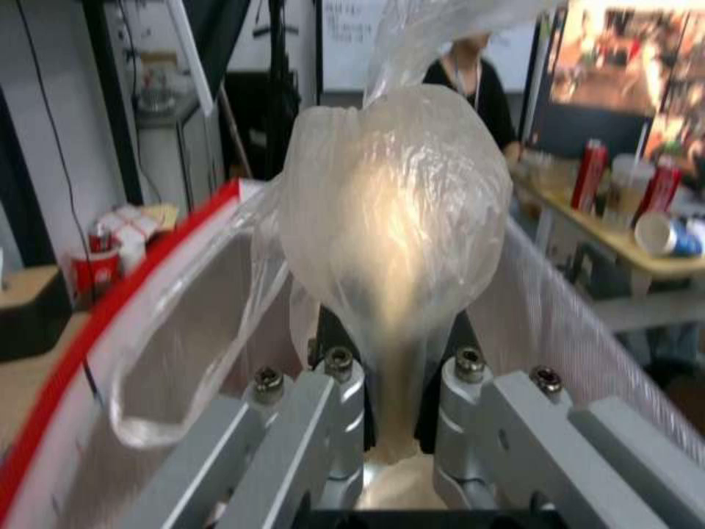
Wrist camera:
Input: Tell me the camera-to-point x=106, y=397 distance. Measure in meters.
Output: approx. 0.152 meters
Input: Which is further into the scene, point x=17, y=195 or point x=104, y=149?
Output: point x=104, y=149
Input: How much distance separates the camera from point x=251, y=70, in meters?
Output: approx. 2.279 meters
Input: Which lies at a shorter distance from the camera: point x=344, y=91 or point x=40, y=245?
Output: point x=40, y=245
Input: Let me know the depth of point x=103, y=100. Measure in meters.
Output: approx. 1.055 meters
